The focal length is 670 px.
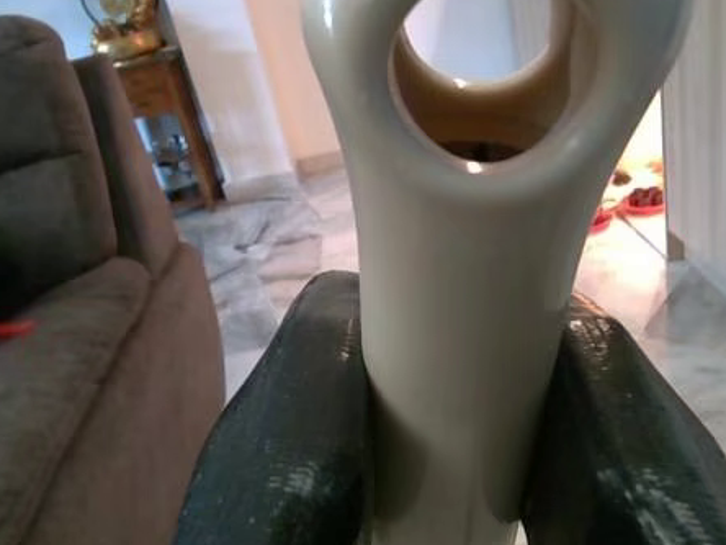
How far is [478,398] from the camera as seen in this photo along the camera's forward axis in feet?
0.21

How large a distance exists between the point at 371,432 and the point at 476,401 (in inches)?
0.49

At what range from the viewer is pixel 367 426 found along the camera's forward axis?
67mm

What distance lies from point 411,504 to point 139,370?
2.934 feet

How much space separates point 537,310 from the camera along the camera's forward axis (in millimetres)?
60

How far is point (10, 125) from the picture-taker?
3.027 ft

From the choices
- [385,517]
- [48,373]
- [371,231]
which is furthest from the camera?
[48,373]

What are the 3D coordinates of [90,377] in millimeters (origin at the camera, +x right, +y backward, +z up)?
(-334, -837, -128)

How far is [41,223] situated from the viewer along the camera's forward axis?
94.0cm

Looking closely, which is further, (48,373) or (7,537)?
(48,373)

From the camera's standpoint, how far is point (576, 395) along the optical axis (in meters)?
0.07

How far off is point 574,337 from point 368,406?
0.079 ft

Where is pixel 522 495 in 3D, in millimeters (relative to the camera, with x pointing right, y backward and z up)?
(19, -78, -26)

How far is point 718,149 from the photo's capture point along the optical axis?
1252 millimetres

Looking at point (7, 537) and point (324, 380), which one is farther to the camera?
point (7, 537)

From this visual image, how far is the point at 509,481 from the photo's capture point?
0.243ft

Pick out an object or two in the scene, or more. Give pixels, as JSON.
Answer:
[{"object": "pale looped handle", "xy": [484, 154]}]

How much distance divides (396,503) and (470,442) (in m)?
0.01
